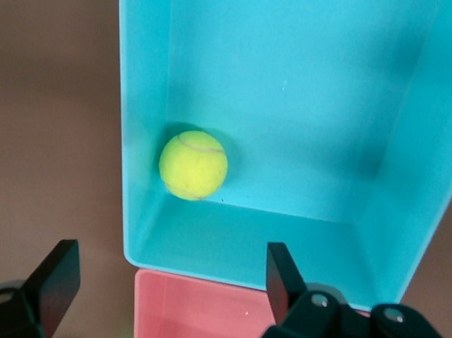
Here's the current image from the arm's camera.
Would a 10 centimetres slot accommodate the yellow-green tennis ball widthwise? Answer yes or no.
yes
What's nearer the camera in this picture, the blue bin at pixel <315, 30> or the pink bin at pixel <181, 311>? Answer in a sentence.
It looks like the blue bin is nearer.
